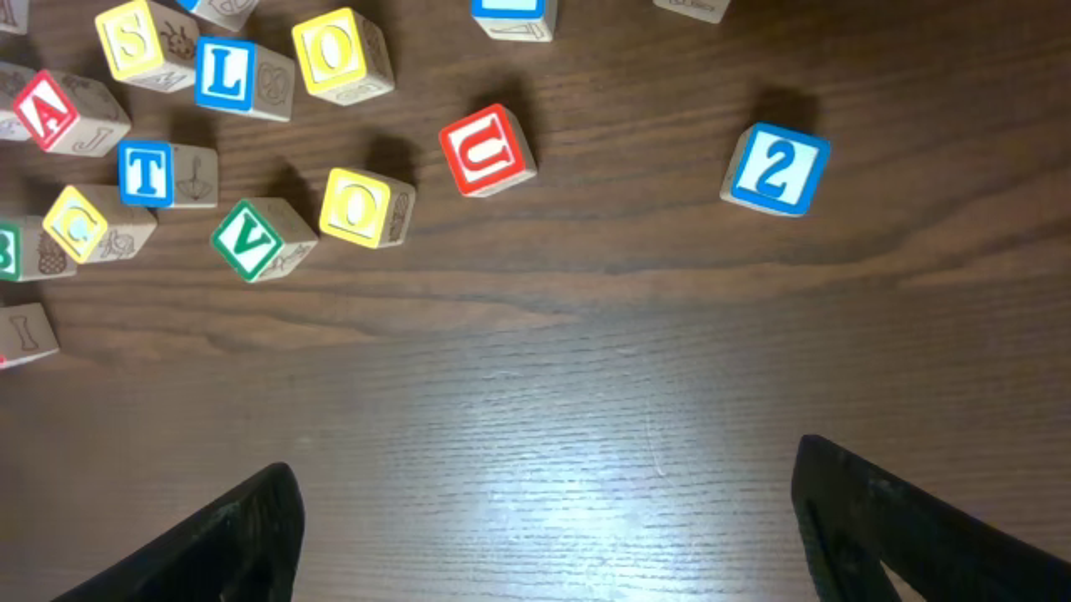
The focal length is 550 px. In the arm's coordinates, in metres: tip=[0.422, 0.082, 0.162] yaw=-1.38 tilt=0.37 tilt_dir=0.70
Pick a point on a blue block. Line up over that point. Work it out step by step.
Blue block: at (146, 158)
Where the gripper would land: (597, 333)
Error right in the picture: about -0.213 m
Error up in the picture: about 0.082 m
Picture right, in the arm's axes = (cos(yaw), sin(yaw)) = (cos(-1.38), sin(-1.38)) = (0.190, -0.982)
Picture up, in the arm's axes = (-sin(yaw), cos(yaw)) = (0.982, 0.190)
Move = error right * picture right + error up * picture up = -0.213 * (0.190, -0.982) + 0.082 * (0.982, 0.190) = (0.040, 0.225) m
Target = tip + move = (0.422, 0.082) + (0.040, 0.225) = (0.462, 0.307) m
Length of the move = sqrt(0.040^2 + 0.225^2) = 0.229 m
Lined up before moving (within 0.02 m)? 0.229 >= 0.02, so no
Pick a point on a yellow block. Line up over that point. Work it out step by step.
Yellow block: at (328, 34)
Where the gripper would land: (597, 333)
Error right in the picture: about -0.114 m
Error up in the picture: about 0.132 m
Picture right, in the arm's axes = (cos(yaw), sin(yaw)) = (cos(-1.38), sin(-1.38)) = (0.190, -0.982)
Picture up, in the arm's axes = (-sin(yaw), cos(yaw)) = (0.982, 0.190)
Move = error right * picture right + error up * picture up = -0.114 * (0.190, -0.982) + 0.132 * (0.982, 0.190) = (0.108, 0.137) m
Target = tip + move = (0.422, 0.082) + (0.108, 0.137) = (0.530, 0.219) m
Length of the move = sqrt(0.108^2 + 0.137^2) = 0.174 m
Lined up before moving (within 0.02 m)? 0.174 >= 0.02, so no
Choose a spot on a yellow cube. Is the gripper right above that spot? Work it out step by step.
Yellow cube: at (365, 216)
Where the gripper would land: (597, 333)
Error right in the picture: about -0.102 m
Error up in the picture: about 0.054 m
Picture right, in the arm's axes = (cos(yaw), sin(yaw)) = (cos(-1.38), sin(-1.38)) = (0.190, -0.982)
Picture up, in the arm's axes = (-sin(yaw), cos(yaw)) = (0.982, 0.190)
Move = error right * picture right + error up * picture up = -0.102 * (0.190, -0.982) + 0.054 * (0.982, 0.190) = (0.034, 0.110) m
Target = tip + move = (0.422, 0.082) + (0.034, 0.110) = (0.456, 0.192) m
Length of the move = sqrt(0.034^2 + 0.110^2) = 0.115 m
Lined up (within 0.02 m)? 0.115 >= 0.02, so no
